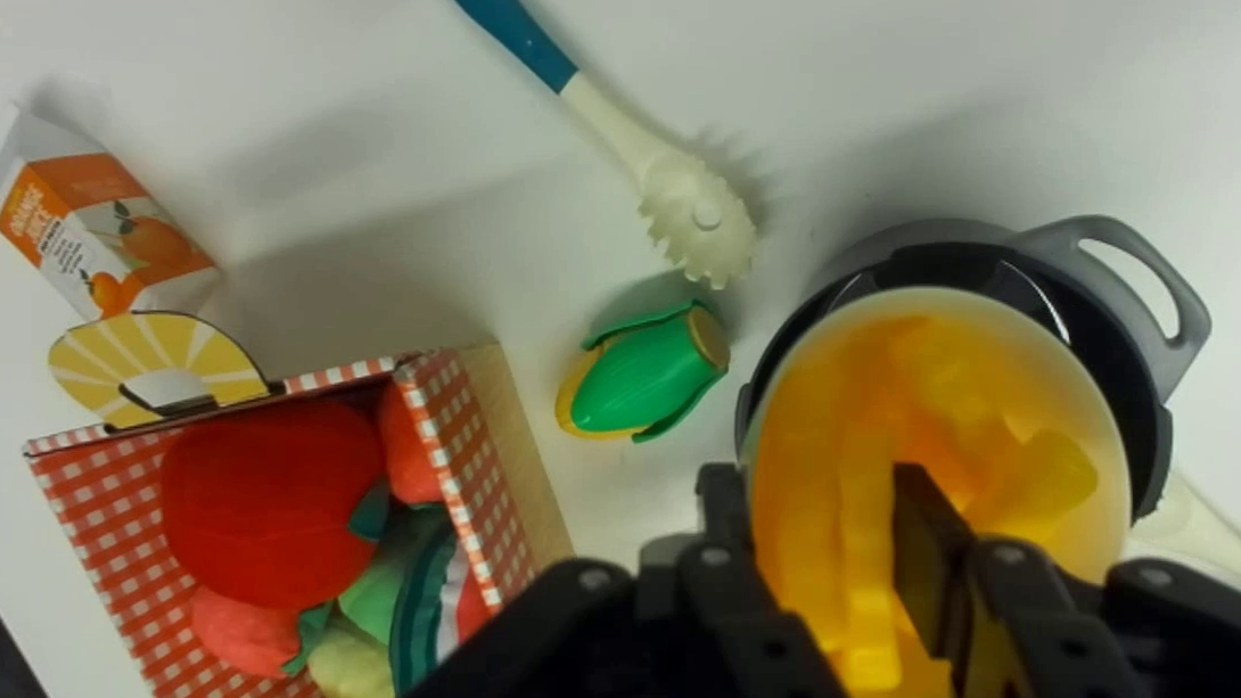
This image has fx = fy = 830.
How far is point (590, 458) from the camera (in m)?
0.382
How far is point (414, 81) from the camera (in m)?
0.330
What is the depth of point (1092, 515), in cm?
16.4
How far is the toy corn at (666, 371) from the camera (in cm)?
33.4
